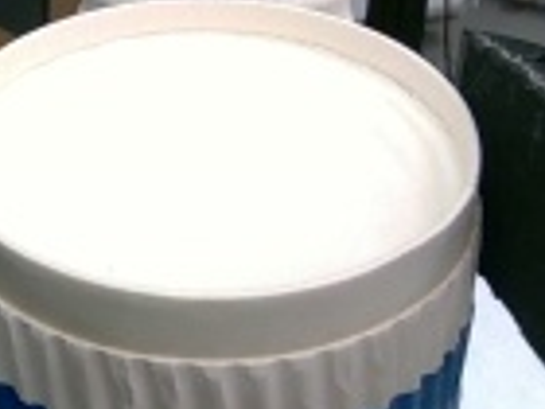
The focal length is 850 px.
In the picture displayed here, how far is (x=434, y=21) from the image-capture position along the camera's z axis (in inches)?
101.80

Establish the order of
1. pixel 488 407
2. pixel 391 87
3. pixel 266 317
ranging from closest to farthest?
1. pixel 266 317
2. pixel 391 87
3. pixel 488 407

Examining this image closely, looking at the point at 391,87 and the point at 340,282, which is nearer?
the point at 340,282

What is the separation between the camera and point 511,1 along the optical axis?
115.94 inches

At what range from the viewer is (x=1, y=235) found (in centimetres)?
7.7

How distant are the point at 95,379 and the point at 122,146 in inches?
1.06

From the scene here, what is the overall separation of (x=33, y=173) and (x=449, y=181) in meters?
0.04

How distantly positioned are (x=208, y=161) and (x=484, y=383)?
41.5 centimetres

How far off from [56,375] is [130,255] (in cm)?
1.3

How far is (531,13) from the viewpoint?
285.7 centimetres

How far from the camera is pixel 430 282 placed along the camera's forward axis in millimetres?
84

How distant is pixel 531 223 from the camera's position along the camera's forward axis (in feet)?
0.32

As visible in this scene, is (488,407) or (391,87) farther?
(488,407)

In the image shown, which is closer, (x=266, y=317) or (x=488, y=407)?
(x=266, y=317)

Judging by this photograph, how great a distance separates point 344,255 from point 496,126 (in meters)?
0.03

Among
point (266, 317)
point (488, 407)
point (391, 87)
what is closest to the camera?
point (266, 317)

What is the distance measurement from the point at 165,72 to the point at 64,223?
0.03 metres

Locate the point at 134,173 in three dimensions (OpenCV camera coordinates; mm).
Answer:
(-15, -3, 88)

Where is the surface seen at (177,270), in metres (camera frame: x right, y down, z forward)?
(-0.009, 0.006, 0.076)

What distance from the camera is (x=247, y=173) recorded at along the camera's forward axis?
90 millimetres

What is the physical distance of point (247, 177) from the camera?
89 millimetres

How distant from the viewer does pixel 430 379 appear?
89 mm

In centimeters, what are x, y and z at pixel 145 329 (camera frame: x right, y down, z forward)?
(-1.1, 1.1, 7.5)
